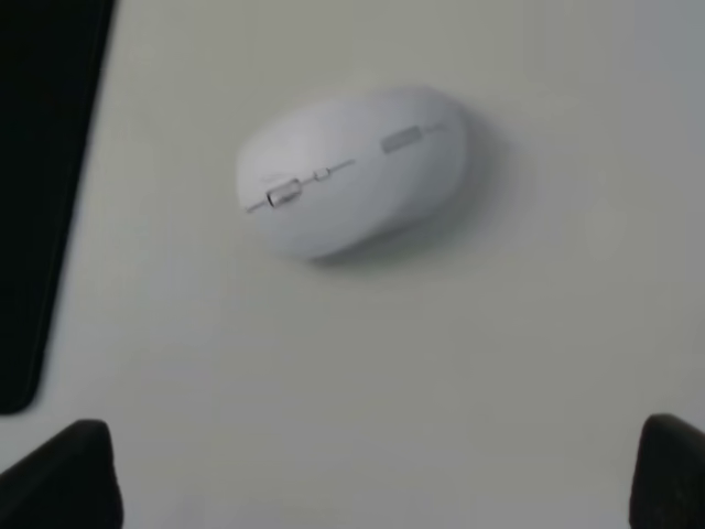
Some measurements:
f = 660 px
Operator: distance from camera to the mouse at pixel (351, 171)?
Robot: Approx. 27.1 centimeters.
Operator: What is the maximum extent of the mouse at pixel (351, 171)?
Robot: Approx. 10.5 centimeters.
